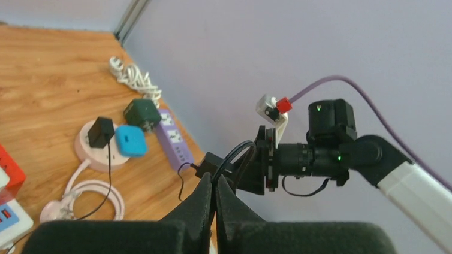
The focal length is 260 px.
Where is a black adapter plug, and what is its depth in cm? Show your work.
Position in the image: (100, 133)
Edges: (91, 147), (110, 119)
Size in pixels = sqrt((110 - 91)**2 + (147 - 119)**2) = 34 px
Real size ~ 6.0 cm
Distance from the camera = focal length * real size / size in pixels = 260 * 6.0 / 34 = 45.9 cm
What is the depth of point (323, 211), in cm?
68.8
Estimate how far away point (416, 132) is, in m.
0.54
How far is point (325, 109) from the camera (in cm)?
42.5
